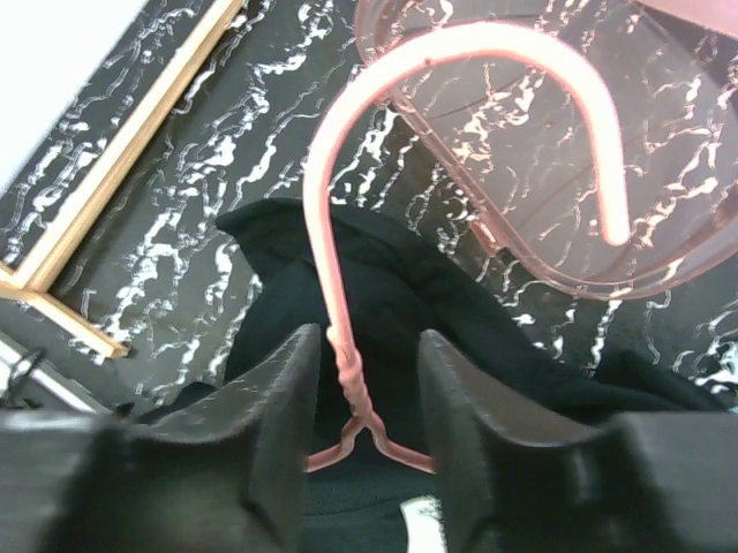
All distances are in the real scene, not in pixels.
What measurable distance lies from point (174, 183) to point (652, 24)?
608 millimetres

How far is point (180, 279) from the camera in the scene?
528 millimetres

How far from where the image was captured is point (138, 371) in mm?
510

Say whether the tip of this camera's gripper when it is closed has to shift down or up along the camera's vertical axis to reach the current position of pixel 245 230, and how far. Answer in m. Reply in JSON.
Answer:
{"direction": "up", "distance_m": 0.077}

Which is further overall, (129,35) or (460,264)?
(129,35)

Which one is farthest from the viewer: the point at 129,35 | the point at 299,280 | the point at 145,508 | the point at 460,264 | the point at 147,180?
the point at 129,35

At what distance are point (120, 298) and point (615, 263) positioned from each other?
0.562m

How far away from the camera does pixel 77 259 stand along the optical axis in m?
0.549

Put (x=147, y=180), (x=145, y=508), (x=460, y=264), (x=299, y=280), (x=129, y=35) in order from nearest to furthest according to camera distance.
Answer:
(x=145, y=508), (x=299, y=280), (x=460, y=264), (x=147, y=180), (x=129, y=35)

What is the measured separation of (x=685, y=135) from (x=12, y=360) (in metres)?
0.819

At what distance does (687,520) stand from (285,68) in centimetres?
63.1

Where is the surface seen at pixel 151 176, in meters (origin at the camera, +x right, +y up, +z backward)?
(-0.278, 0.131, -0.562)

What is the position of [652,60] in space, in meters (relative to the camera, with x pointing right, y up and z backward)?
(0.327, 0.260, -0.524)

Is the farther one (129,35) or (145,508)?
(129,35)

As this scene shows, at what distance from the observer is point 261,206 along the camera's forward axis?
489 mm

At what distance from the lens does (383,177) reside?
0.528 m

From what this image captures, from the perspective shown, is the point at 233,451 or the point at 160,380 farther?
the point at 160,380

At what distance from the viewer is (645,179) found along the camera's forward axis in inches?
19.47

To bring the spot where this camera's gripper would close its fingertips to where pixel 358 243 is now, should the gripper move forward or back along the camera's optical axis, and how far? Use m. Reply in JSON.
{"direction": "forward", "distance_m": 0.304}

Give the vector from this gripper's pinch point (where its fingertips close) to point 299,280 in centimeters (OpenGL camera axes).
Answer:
(-7.2, 2.0, -30.1)

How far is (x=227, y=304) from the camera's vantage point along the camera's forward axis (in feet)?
1.691

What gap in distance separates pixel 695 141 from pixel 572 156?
135 mm

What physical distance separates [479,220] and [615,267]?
199 millimetres

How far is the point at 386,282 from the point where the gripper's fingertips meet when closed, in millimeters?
291

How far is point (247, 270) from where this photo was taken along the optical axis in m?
0.522

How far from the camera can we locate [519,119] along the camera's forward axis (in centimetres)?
52.6

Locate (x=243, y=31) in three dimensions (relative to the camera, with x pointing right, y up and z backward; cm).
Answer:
(-17.2, 33.2, -59.5)
